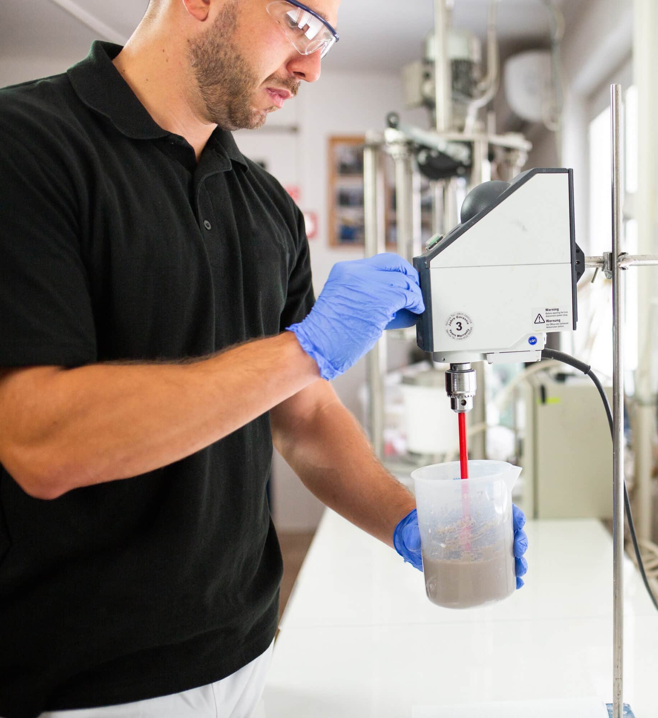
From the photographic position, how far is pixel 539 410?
2262 millimetres

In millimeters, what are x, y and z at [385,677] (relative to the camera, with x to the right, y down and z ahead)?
(104, 587, 1227)

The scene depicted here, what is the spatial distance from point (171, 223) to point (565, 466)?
1.76 m

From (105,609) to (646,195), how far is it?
6.72ft

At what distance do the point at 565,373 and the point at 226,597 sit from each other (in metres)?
1.72

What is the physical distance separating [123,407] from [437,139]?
72.9 inches

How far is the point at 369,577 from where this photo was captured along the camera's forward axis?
1.74 m

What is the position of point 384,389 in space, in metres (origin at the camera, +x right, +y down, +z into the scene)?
(0.29, 0.16, 3.43)

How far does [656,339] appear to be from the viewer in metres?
2.30

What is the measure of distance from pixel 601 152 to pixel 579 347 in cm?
109

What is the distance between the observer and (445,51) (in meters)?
2.52

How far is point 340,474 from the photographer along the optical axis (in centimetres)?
116

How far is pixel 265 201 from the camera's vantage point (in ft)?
3.83

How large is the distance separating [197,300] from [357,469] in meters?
0.42

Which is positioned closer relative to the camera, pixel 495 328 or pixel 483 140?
pixel 495 328

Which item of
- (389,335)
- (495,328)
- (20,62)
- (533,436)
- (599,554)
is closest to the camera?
(495,328)

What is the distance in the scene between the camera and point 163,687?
2.95ft

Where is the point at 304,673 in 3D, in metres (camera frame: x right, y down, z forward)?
(-0.05, 0.59, 1.24)

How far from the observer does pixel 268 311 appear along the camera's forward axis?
1092 mm

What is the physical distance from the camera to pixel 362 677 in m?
1.23

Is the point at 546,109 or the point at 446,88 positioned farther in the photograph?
the point at 546,109

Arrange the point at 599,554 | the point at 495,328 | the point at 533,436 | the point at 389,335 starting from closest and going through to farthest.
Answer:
the point at 495,328
the point at 599,554
the point at 533,436
the point at 389,335

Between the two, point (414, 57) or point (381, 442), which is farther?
point (414, 57)
